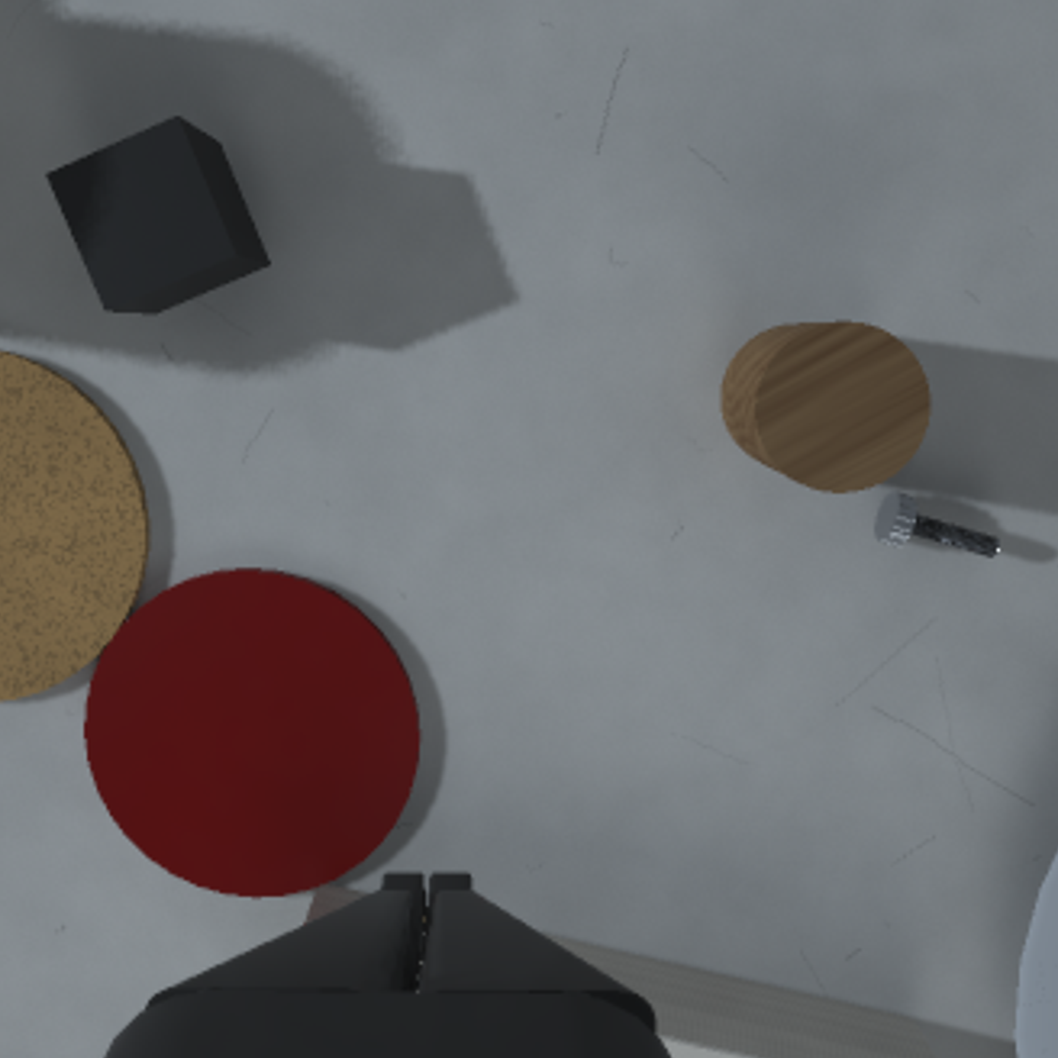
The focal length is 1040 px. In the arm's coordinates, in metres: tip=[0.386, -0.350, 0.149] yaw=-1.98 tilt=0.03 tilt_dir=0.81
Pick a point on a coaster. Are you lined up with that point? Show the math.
Coaster: at (253, 733)
Where the gripper would land: (473, 616)
Gap right in the picture ~ -0.064 m
Gap up in the picture ~ -0.033 m
Picture right, in the arm's axes = (cos(yaw), sin(yaw)) = (cos(-1.98), sin(-1.98)) = (-0.398, -0.917)
Picture up, in the arm's axes = (-sin(yaw), cos(yaw)) = (0.917, -0.398)
Move = gap right * picture right + gap up * picture up = -0.064 * (-0.398, -0.917) + (-0.033) * (0.917, -0.398) = (-0.005, 0.072) m
Target = tip + move = (0.386, -0.350) + (-0.005, 0.072) = (0.381, -0.278) m
Distance to move = sqrt((-0.005)**2 + 0.072**2) = 0.072 m
Lined up (within 0.02 m)? 0.072 >= 0.02, so no
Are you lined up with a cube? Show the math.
Cube: at (159, 217)
Where the gripper would land: (473, 616)
Gap right in the picture ~ -0.074 m
Gap up in the picture ~ 0.111 m
Picture right, in the arm's axes = (cos(yaw), sin(yaw)) = (cos(-1.98), sin(-1.98)) = (-0.398, -0.917)
Picture up, in the arm's axes = (-sin(yaw), cos(yaw)) = (0.917, -0.398)
Move = gap right * picture right + gap up * picture up = -0.074 * (-0.398, -0.917) + 0.111 * (0.917, -0.398) = (0.131, 0.024) m
Target = tip + move = (0.386, -0.350) + (0.131, 0.024) = (0.517, -0.326) m
Distance to move = sqrt(0.131**2 + 0.024**2) = 0.133 m
Lined up (within 0.02 m)? 0.133 >= 0.02, so no
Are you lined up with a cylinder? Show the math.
Cylinder: at (827, 404)
Where the gripper would land: (473, 616)
Gap right in the picture ~ 0.086 m
Gap up in the picture ~ 0.063 m
Picture right, in the arm's axes = (cos(yaw), sin(yaw)) = (cos(-1.98), sin(-1.98)) = (-0.398, -0.917)
Picture up, in the arm's axes = (-sin(yaw), cos(yaw)) = (0.917, -0.398)
Move = gap right * picture right + gap up * picture up = 0.086 * (-0.398, -0.917) + 0.063 * (0.917, -0.398) = (0.024, -0.104) m
Target = tip + move = (0.386, -0.350) + (0.024, -0.104) = (0.410, -0.454) m
Distance to move = sqrt(0.024**2 + (-0.104)**2) = 0.107 m
Lined up (within 0.02 m)? 0.107 >= 0.02, so no
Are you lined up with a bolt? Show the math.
Bolt: at (924, 527)
Where the gripper would land: (473, 616)
Gap right in the picture ~ 0.121 m
Gap up in the picture ~ 0.027 m
Picture right, in the arm's axes = (cos(yaw), sin(yaw)) = (cos(-1.98), sin(-1.98)) = (-0.398, -0.917)
Picture up, in the arm's axes = (-sin(yaw), cos(yaw)) = (0.917, -0.398)
Move = gap right * picture right + gap up * picture up = 0.121 * (-0.398, -0.917) + 0.027 * (0.917, -0.398) = (-0.023, -0.122) m
Target = tip + move = (0.386, -0.350) + (-0.023, -0.122) = (0.363, -0.472) m
Distance to move = sqrt((-0.023)**2 + (-0.122)**2) = 0.124 m
Lined up (within 0.02 m)? 0.124 >= 0.02, so no
